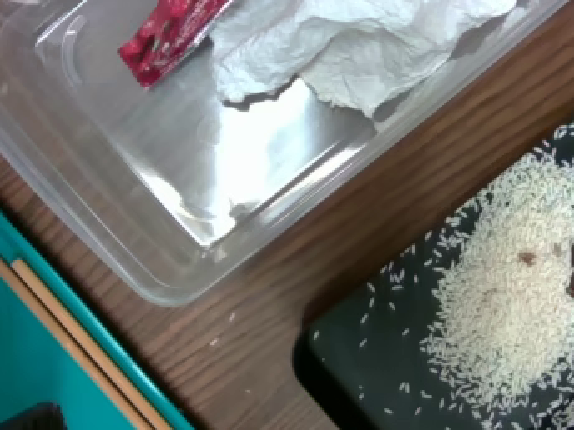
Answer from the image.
**What's the depth to the spot at pixel (107, 22)? (Unit: mm)**
328

**Tell me how far it is between the spot at pixel (249, 292) and the spot at pixel (107, 22). (Unit: mm)**
181

**Compute the depth of the spot at pixel (17, 80) in camera coordinates. (Unit: mm)**
322

**Compare the depth of the spot at pixel (115, 415) and the spot at pixel (494, 17); which is closer to the camera?**
spot at pixel (494, 17)

**Would you say the spot at pixel (372, 337) sits under 200 mm away from the camera? Yes or no?**
no

**How far does the camera sit from the spot at pixel (249, 292)? (Unit: mm)**
343

